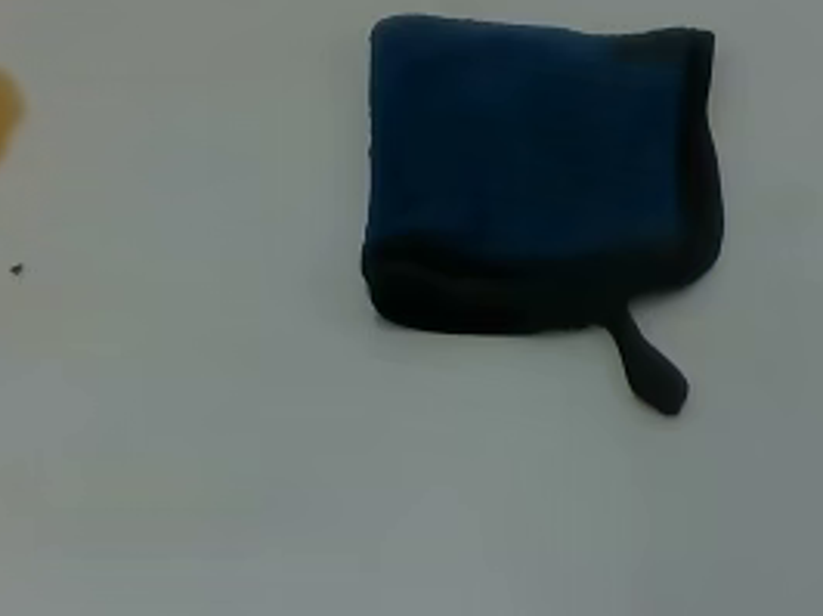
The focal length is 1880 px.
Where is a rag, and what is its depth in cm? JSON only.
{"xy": [536, 177], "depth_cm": 58.5}
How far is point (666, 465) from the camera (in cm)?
54.6
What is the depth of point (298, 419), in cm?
56.0
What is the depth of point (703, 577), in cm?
52.6
